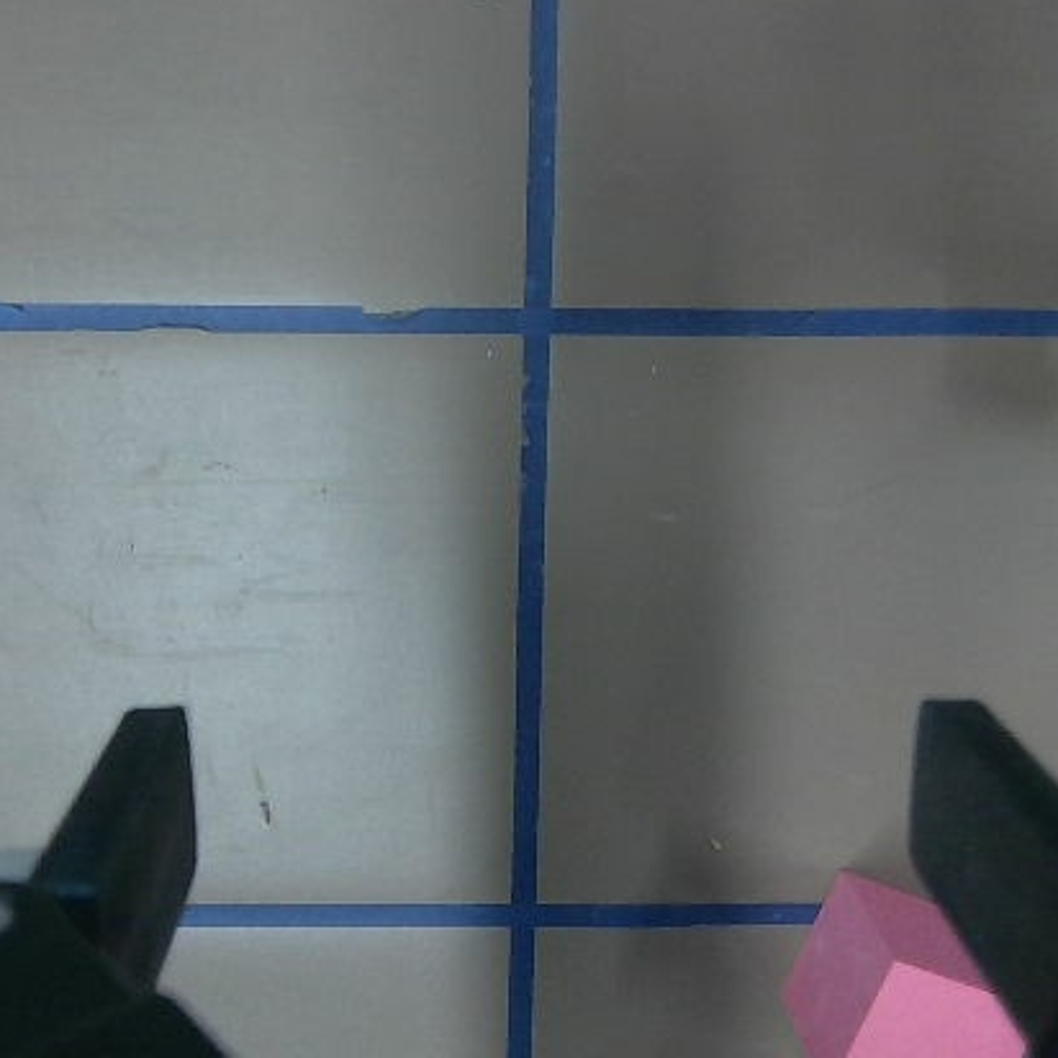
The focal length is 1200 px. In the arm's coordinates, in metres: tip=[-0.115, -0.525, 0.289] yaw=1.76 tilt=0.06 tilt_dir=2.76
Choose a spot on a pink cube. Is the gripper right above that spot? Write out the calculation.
Pink cube: at (887, 982)
Where the gripper would land: (487, 423)
Gap right in the picture ~ 0.136 m
Gap up in the picture ~ -0.194 m
Picture right, in the arm's axes = (cos(yaw), sin(yaw)) = (cos(1.76), sin(1.76)) = (-0.188, 0.982)
Picture up, in the arm's axes = (-sin(yaw), cos(yaw)) = (-0.982, -0.188)
Move = gap right * picture right + gap up * picture up = 0.136 * (-0.188, 0.982) + (-0.194) * (-0.982, -0.188) = (0.165, 0.170) m
Target = tip + move = (-0.115, -0.525) + (0.165, 0.170) = (0.050, -0.355) m
Length of the move = sqrt(0.165**2 + 0.170**2) = 0.237 m
Lined up (within 0.02 m)? 0.237 >= 0.02, so no
